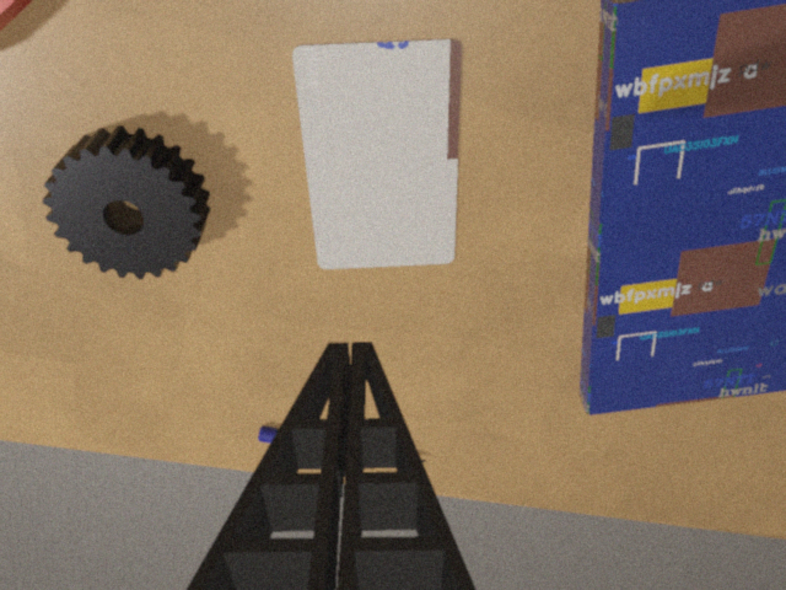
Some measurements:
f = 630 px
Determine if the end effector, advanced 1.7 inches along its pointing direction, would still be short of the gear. yes
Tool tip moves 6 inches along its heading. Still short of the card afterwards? no
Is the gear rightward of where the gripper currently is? no
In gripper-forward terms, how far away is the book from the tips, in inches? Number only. 3.6
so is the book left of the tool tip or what no
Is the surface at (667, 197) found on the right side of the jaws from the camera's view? yes
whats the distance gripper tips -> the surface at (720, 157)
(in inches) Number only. 6.0
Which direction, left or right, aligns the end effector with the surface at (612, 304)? right
